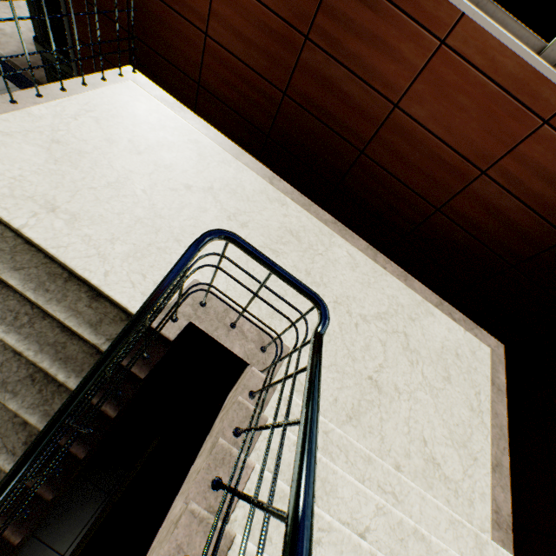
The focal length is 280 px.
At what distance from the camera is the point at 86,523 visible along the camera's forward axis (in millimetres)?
2678

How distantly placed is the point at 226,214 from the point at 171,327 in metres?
1.34

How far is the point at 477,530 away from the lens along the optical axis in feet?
6.95

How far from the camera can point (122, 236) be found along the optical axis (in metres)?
2.36

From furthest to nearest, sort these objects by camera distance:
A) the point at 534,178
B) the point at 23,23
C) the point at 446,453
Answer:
1. the point at 23,23
2. the point at 446,453
3. the point at 534,178

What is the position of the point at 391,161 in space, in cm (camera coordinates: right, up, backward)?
(115, 119, -283)

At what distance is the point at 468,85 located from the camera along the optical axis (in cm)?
220

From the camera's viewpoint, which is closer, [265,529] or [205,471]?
[265,529]

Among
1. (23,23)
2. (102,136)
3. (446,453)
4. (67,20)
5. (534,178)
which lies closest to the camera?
(534,178)

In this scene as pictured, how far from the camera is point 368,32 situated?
2271mm

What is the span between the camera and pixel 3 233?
2.18 m

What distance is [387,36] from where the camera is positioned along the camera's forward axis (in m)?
2.24

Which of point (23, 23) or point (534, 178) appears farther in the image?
point (23, 23)

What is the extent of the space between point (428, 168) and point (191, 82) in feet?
9.30

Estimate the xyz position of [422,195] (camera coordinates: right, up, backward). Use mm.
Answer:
(1508, 865, -2898)

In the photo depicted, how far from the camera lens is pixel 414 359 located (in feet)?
9.66

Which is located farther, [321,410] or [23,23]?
[23,23]

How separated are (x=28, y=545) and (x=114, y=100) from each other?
14.6 feet

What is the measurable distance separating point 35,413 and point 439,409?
11.3ft

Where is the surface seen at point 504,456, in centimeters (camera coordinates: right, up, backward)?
(226, -178, -277)

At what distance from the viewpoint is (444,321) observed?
342cm

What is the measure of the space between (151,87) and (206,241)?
3.18m

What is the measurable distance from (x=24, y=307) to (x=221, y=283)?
1.51m
